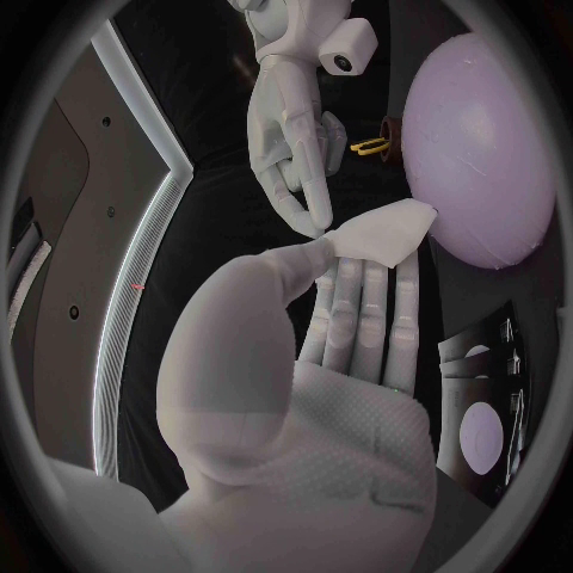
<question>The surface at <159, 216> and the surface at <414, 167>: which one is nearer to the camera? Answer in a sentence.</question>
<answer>From the camera's viewpoint, the closer of the surface at <159, 216> and the surface at <414, 167> is the surface at <414, 167>.</answer>
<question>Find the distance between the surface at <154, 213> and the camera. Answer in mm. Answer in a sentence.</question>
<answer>From the lens, the surface at <154, 213> is about 993 mm away.</answer>
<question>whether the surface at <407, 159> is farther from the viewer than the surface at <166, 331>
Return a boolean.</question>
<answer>false</answer>
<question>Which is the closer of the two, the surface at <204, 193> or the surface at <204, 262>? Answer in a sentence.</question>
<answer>Of the surface at <204, 193> and the surface at <204, 262>, the one in front from the camera's view is the surface at <204, 262>.</answer>
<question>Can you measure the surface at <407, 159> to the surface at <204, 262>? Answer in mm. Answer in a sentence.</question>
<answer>The surface at <204, 262> lies at a distance from the surface at <407, 159> of about 930 mm.</answer>
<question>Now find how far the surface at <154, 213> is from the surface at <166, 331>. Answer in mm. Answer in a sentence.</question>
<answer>Measured point to point, the surface at <166, 331> and the surface at <154, 213> are 819 mm apart.</answer>
